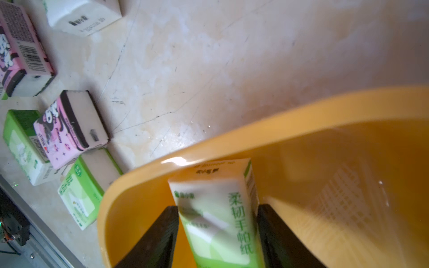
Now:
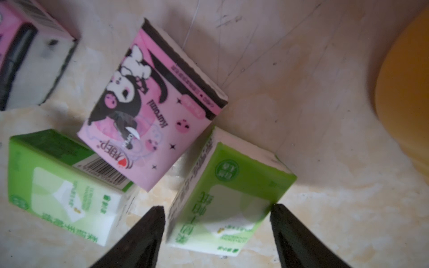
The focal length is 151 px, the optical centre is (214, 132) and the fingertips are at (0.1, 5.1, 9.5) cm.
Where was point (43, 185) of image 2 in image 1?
[14, 139]
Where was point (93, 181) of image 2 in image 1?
[33, 149]
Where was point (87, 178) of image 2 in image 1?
[31, 146]
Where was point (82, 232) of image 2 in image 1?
[25, 172]
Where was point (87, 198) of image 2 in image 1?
[29, 157]
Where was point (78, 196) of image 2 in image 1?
[26, 153]
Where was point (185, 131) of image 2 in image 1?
[68, 149]
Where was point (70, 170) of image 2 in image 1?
[26, 139]
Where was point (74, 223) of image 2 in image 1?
[23, 165]
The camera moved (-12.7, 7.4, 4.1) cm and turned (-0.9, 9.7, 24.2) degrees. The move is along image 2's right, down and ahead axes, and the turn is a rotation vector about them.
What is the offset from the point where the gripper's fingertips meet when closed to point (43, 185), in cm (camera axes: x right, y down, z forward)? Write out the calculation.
Same point in image 1: (14, 139)
Lens distortion: small
Corrected for the turn = (14, 139) rotated by (0.9, -9.7, -24.2) degrees = (-46, 250)
Parallax in x = -46 - 43 = -89 px
Pixels from centre = -46 - 214 = -260 px
Depth = (focal length × move right - pixels from centre × move ahead) / parallax = (151 × (-12.7) - (-260) × 4.1) / (-89) = (-1917.7 - (-1066)) / (-89) = -851.7 / (-89) = 9.6 cm
Right of the camera ≈ -11.0 cm
Down from the camera ≈ 3.2 cm
From the fingertips = (right, down, depth) - fingertips = (-11.0, 3.2, 9.6) - (0.1, 5.1, 9.5) = (-11.1, -1.9, 0.1) cm
Between the fingers? no
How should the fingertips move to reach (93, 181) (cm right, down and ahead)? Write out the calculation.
Same point in image 1: (33, 149)
Lens distortion: small
Corrected for the turn = (33, 149) rotated by (0.9, -9.7, -24.2) degrees = (-12, 248)
Parallax in x = -12 - 93 = -105 px
Pixels from centre = -12 - 214 = -226 px
Depth = (focal length × move right - pixels from centre × move ahead) / parallax = (151 × (-12.7) - (-226) × 4.1) / (-105) = (-1917.7 - (-926.6)) / (-105) = -991.1 / (-105) = 9.4 cm
Right of the camera ≈ -7.7 cm
Down from the camera ≈ 2.8 cm
From the fingertips = (right, down, depth) - fingertips = (-7.7, 2.8, 9.4) - (0.1, 5.1, 9.5) = (-7.8, -2.3, -0.1) cm
Between the fingers? no
